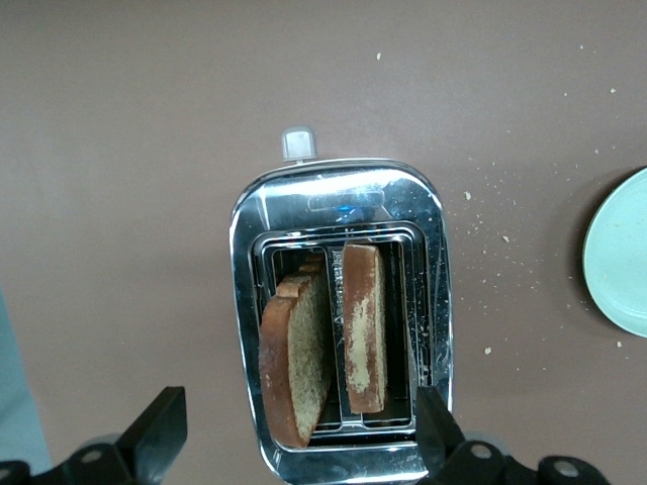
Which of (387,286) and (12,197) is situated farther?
(12,197)

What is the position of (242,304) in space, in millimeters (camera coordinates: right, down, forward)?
(-60, 41, 275)

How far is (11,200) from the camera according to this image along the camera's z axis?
0.45 meters

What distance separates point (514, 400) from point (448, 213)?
0.800 feet

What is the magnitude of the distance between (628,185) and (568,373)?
224 millimetres

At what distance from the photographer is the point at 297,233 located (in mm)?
263

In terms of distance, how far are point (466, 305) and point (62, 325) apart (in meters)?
0.49

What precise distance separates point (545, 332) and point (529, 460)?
0.17 m

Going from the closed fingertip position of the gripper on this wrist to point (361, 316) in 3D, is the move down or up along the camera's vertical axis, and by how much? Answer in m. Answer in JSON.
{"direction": "up", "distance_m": 0.024}

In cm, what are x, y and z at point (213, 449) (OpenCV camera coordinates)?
(-14.5, 25.9, 49.7)

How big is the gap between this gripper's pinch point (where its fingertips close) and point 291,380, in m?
0.07

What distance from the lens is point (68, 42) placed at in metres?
0.42

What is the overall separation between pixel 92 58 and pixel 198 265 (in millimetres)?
253

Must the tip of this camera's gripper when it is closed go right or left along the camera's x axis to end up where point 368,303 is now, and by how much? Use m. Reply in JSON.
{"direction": "right", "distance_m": 0.033}

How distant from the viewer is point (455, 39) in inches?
15.98

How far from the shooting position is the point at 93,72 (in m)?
0.43

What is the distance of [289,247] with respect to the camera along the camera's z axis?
265 mm

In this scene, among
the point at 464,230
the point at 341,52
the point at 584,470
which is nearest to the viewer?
the point at 584,470

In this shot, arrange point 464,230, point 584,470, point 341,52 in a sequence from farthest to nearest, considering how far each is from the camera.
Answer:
1. point 464,230
2. point 341,52
3. point 584,470

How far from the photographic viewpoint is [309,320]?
27.9 cm

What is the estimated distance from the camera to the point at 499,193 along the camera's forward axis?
0.43 metres

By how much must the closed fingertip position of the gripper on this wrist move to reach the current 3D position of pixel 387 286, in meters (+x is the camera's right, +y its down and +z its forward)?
(0.053, -0.034, 0.110)

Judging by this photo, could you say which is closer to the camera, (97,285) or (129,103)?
(129,103)

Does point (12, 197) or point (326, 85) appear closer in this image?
point (326, 85)

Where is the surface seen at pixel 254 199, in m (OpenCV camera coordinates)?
(-0.048, -0.031, 0.261)

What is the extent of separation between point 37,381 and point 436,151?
1.846 feet

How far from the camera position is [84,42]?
0.42 m
